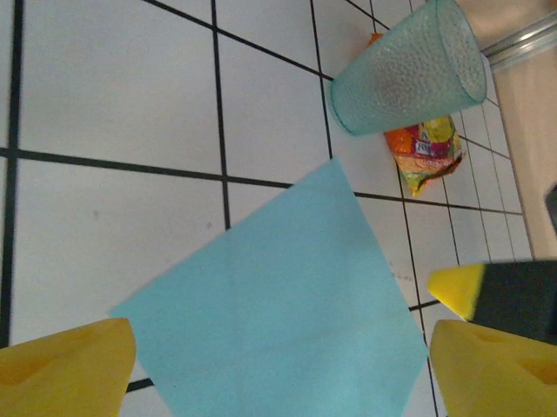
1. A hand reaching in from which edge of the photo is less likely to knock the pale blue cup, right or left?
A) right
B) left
B
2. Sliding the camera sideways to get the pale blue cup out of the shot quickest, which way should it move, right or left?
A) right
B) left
B
